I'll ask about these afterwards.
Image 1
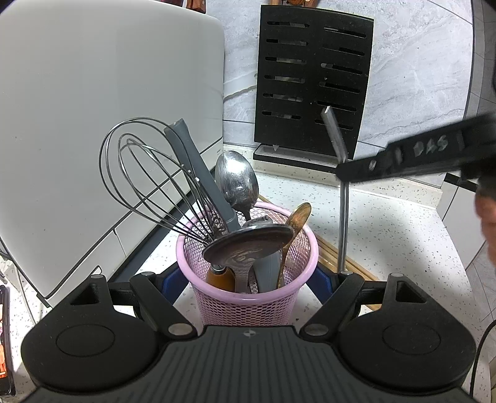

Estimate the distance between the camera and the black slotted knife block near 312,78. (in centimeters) ~28.4 cm
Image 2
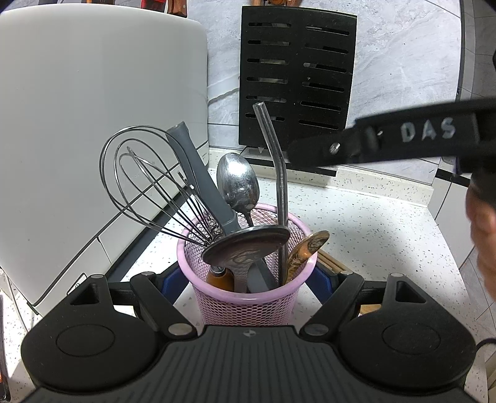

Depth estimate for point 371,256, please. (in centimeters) ~25.6 cm
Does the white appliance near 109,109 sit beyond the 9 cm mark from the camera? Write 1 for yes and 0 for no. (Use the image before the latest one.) 1
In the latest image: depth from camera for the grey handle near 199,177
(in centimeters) ~11.7 cm
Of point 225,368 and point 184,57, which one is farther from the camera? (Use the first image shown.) Point 184,57
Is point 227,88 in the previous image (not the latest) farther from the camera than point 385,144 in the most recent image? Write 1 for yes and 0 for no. 1
